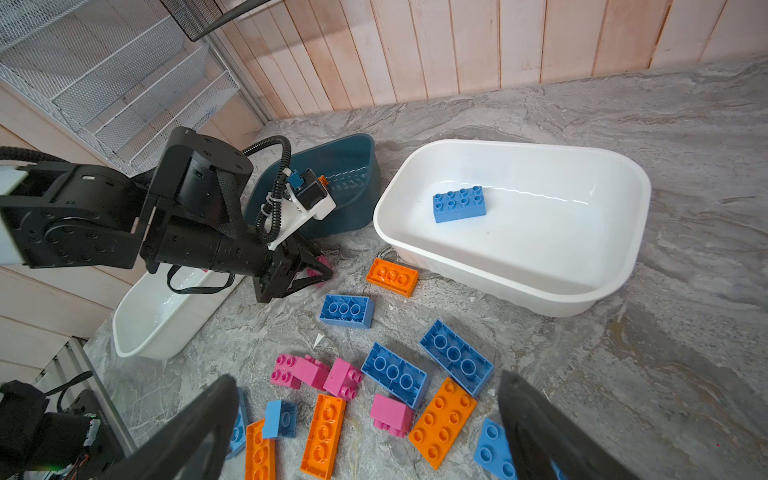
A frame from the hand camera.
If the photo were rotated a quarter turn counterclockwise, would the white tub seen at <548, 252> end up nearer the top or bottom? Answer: top
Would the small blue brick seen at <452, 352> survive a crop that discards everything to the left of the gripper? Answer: yes
